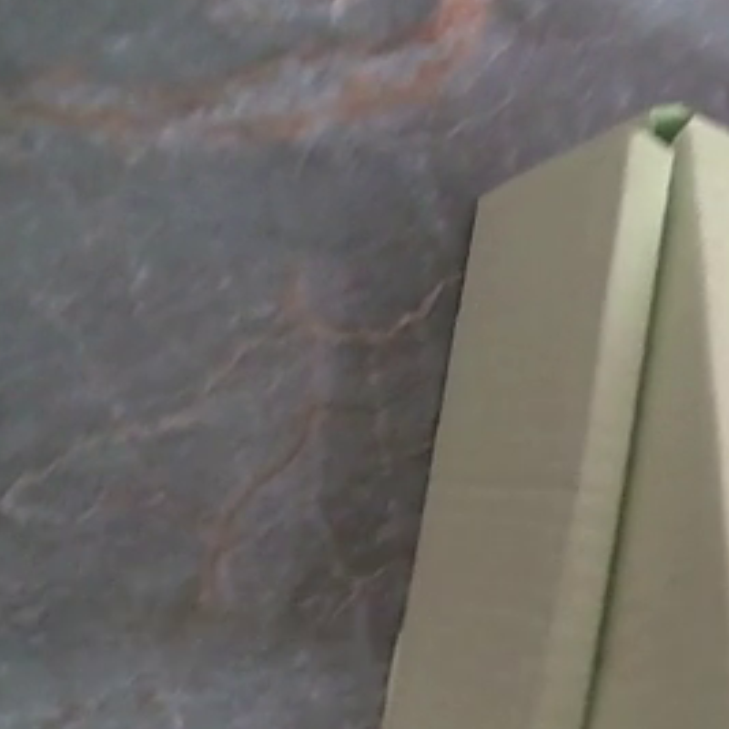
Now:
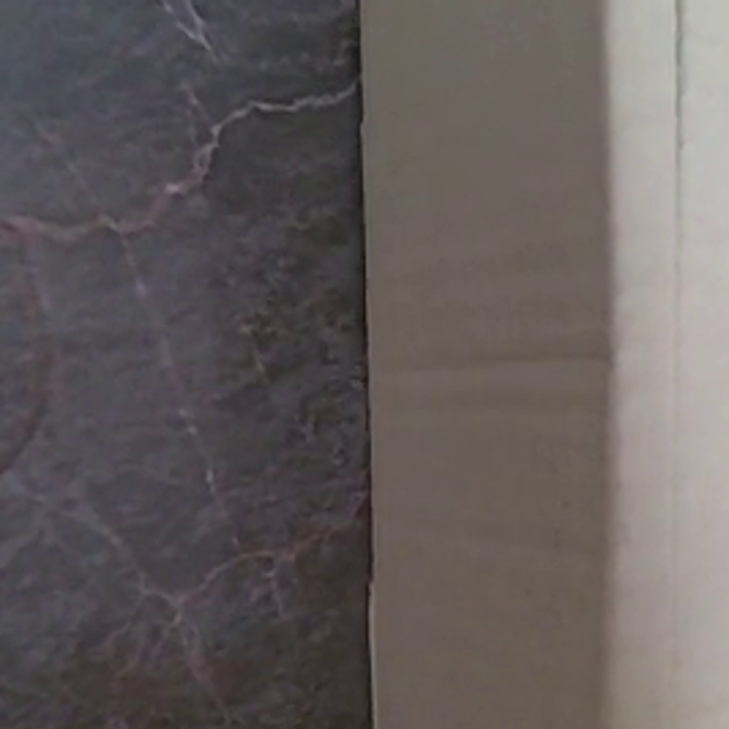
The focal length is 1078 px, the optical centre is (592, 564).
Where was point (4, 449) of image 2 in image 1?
[276, 462]
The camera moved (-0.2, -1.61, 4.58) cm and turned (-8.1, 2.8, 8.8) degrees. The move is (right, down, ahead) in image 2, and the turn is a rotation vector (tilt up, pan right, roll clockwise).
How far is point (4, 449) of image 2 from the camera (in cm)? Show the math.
In image 1: (276, 462)
Lens distortion: small
Without the rotation = (276, 462) rotated by (8.1, -2.8, -8.8) degrees = (186, 359)
Shift in x = 186 − 4 = 182 px
Pixels from centre = 186 − 592 = -406 px
Depth = (focal length × move right − pixels from centre × move ahead) / shift = (1078 × (-0.2) − (-406) × 4.58) / 182 = (-215.6 − (-1859.48)) / 182 = 1643.88 / 182 = 9.0 cm
